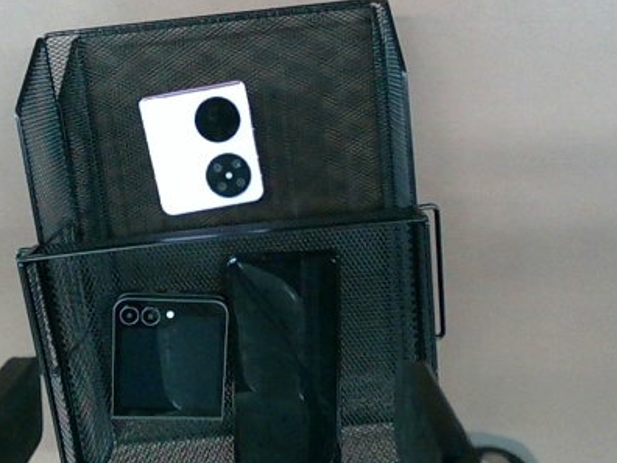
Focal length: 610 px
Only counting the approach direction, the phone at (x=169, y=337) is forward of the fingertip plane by 21 centimetres.
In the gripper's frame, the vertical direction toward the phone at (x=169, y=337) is down.
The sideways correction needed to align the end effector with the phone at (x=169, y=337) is 5 centimetres left.
